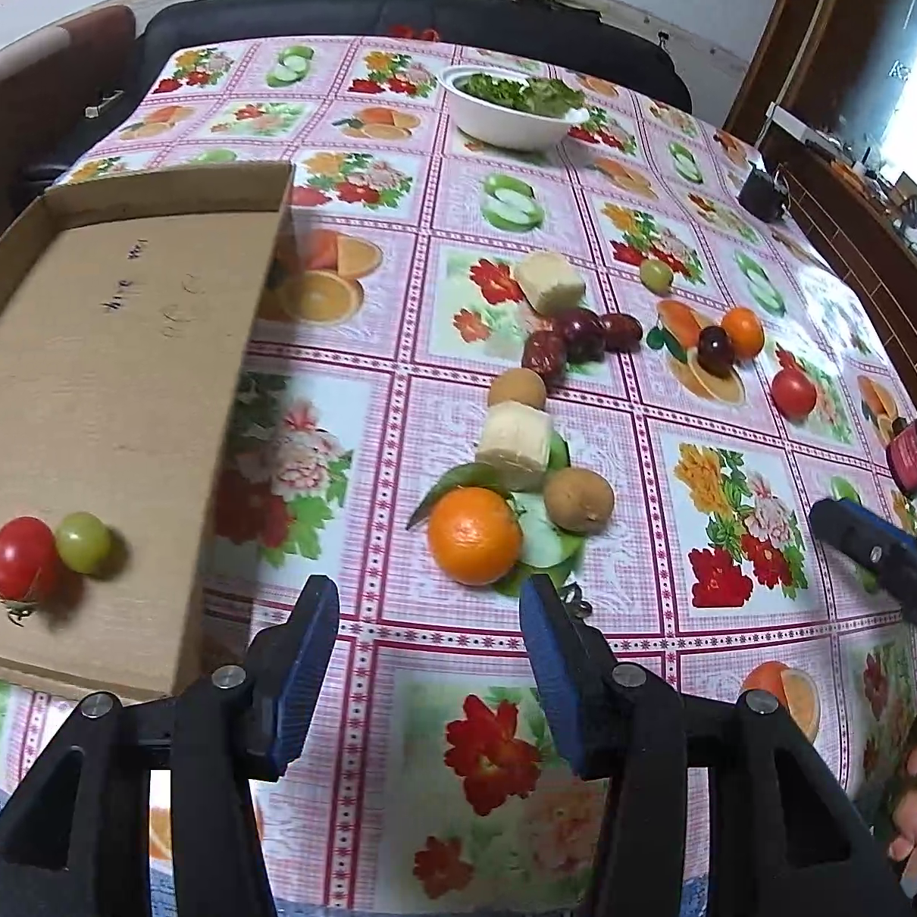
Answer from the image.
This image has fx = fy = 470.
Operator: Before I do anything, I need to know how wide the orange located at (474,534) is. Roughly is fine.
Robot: 0.03 m
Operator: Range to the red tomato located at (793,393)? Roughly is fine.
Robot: 0.23 m
